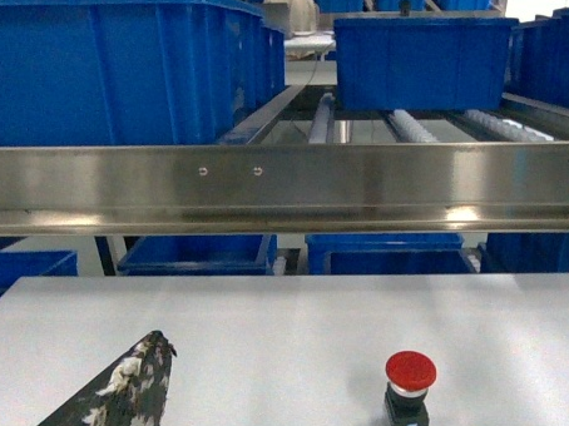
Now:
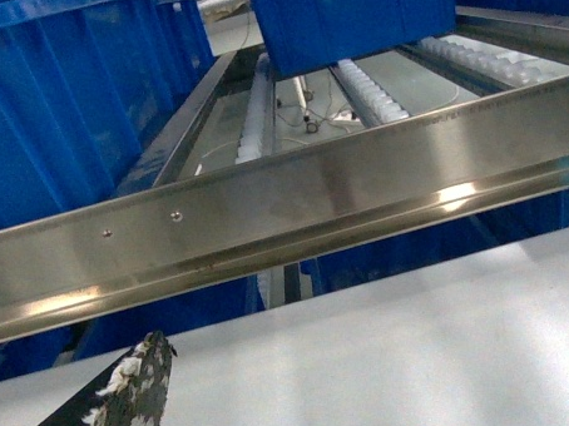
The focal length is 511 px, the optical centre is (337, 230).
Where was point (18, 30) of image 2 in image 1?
[192, 9]
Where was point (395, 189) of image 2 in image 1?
[425, 196]
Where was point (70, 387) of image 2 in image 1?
[123, 294]
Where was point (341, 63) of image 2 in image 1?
[396, 111]
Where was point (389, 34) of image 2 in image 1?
[442, 99]
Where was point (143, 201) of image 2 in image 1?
[237, 152]
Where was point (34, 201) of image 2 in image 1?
[158, 131]
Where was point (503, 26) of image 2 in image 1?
[537, 112]
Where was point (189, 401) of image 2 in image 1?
[221, 322]
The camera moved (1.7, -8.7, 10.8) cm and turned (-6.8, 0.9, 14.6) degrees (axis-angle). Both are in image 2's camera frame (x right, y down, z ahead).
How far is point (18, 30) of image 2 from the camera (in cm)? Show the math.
Same point in image 1: (192, 9)
Lens distortion: small
Corrected for the turn = (192, 9) rotated by (6.8, -0.9, -14.6) degrees = (113, -19)
Shift in x = 113 − 18 = 95 px
Pixels from centre = 113 − 337 = -224 px
Depth = (focal length × move right − pixels from centre × move ahead) ÷ shift = (511 × 1.7 − (-224) × 10.8) ÷ 95 = (868.7 − (-2419.2)) ÷ 95 = 3287.9 ÷ 95 = 34.6 cm
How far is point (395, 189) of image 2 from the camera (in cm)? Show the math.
Same point in image 1: (425, 196)
Lens distortion: small
Corrected for the turn = (425, 196) rotated by (6.8, -0.9, -14.6) degrees = (399, 115)
Shift in y = 115 − 189 = -74 px
Pixels from centre = 115 − 230 = -115 px
Depth = (focal length × move down − pixels from centre × move ahead) ÷ shift = (511 × (-8.7) − (-115) × 10.8) ÷ (-74) = (-4445.7 − (-1242)) ÷ (-74) = -3203.7 ÷ (-74) = 43.3 cm
